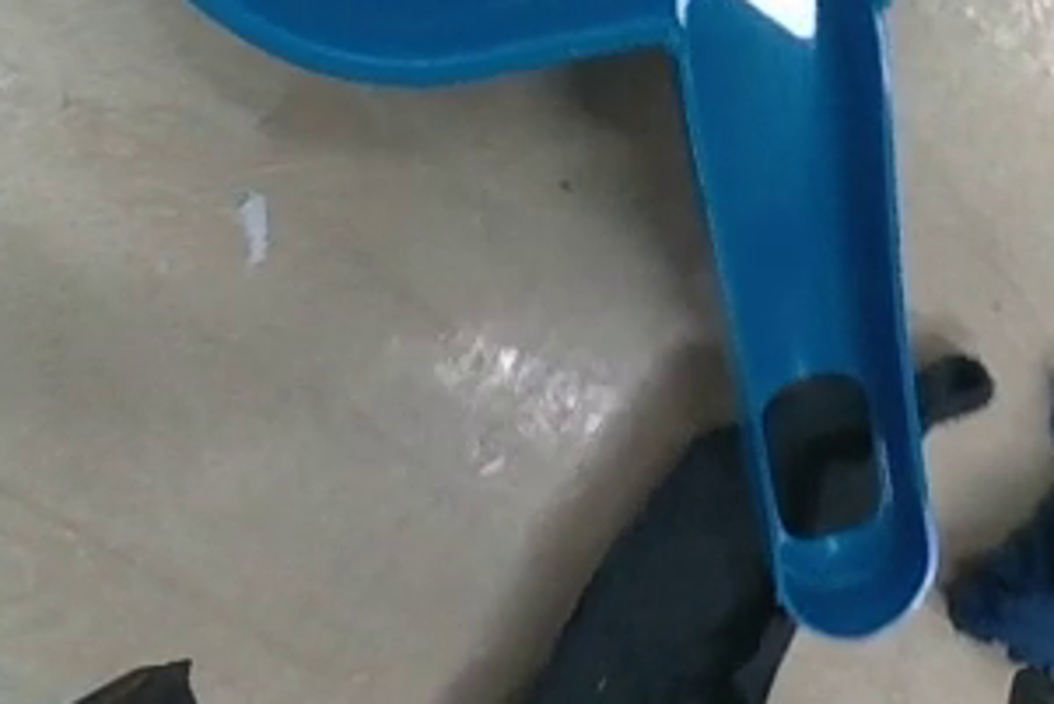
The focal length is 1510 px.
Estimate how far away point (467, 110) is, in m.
0.166
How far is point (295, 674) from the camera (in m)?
0.195
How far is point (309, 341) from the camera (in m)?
0.175
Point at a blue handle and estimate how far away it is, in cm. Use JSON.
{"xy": [775, 40], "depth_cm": 14.5}
